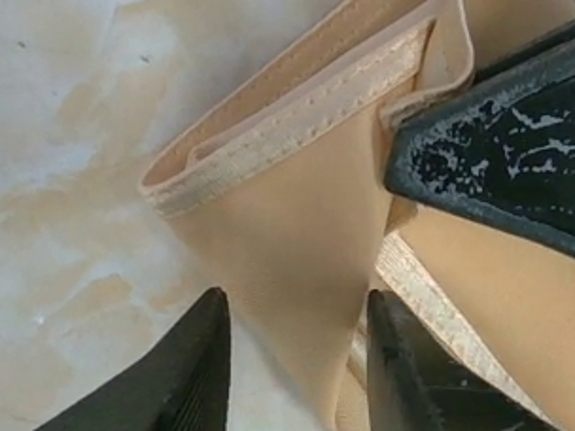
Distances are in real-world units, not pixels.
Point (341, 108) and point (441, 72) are 0.7 inches apart.
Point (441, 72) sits 5.6 inches from the camera.
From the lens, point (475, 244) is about 6.6 inches away.
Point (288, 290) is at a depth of 6.2 inches.
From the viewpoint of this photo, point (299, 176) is 5.9 inches away.
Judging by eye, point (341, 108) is 5.7 inches from the camera.
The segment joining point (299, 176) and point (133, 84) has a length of 1.6 inches.
